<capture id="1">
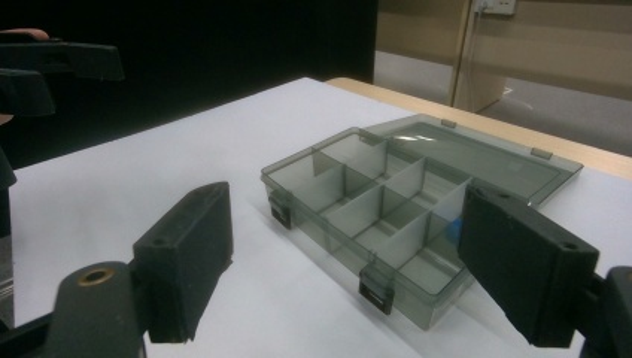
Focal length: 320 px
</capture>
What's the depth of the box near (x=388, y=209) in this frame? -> around 285 mm
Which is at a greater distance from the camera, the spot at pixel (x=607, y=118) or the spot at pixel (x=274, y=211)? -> the spot at pixel (x=607, y=118)
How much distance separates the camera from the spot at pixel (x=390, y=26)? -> around 2034 mm
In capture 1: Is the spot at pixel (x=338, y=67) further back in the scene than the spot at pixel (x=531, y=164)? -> yes
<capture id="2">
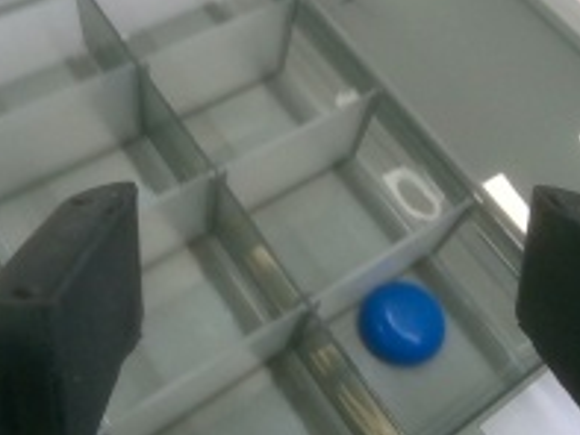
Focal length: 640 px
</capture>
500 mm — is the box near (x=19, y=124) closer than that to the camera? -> yes
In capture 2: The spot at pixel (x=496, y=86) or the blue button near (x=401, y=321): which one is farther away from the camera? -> the spot at pixel (x=496, y=86)
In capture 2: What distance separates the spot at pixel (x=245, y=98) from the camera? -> around 252 mm
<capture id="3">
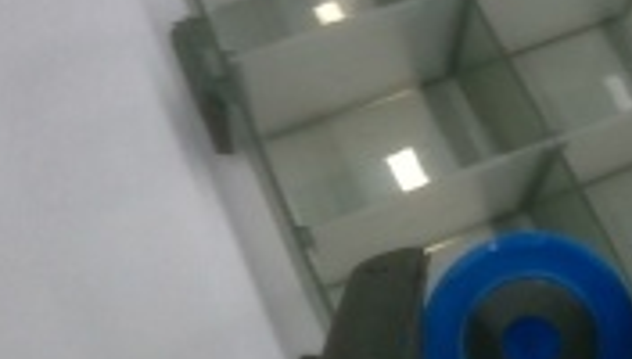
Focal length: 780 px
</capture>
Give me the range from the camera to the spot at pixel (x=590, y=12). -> around 234 mm
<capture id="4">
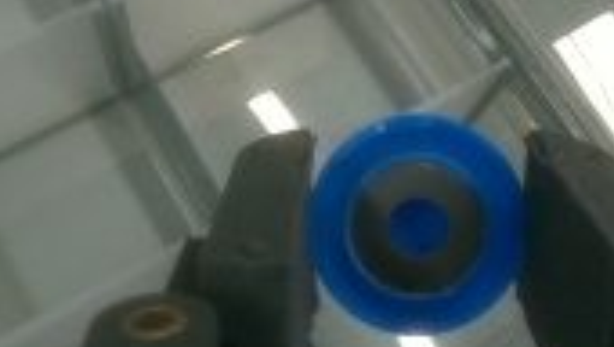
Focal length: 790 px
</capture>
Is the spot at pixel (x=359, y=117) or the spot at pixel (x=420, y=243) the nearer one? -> the spot at pixel (x=420, y=243)
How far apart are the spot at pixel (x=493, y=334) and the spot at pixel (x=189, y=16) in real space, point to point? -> around 96 mm
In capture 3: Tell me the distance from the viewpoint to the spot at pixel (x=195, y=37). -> around 201 mm
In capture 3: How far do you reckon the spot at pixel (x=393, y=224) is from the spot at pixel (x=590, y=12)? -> around 101 mm
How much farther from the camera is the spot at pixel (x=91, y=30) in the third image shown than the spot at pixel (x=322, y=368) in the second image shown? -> 58 mm
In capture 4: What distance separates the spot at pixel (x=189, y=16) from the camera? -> around 167 mm
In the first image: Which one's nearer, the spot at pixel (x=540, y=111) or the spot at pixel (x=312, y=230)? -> the spot at pixel (x=312, y=230)
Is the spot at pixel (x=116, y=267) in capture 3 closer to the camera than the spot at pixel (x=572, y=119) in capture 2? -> yes
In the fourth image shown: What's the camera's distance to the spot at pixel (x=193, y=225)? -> around 175 mm
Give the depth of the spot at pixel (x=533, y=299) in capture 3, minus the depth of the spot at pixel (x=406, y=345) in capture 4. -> -85 mm
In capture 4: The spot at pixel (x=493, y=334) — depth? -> around 174 mm
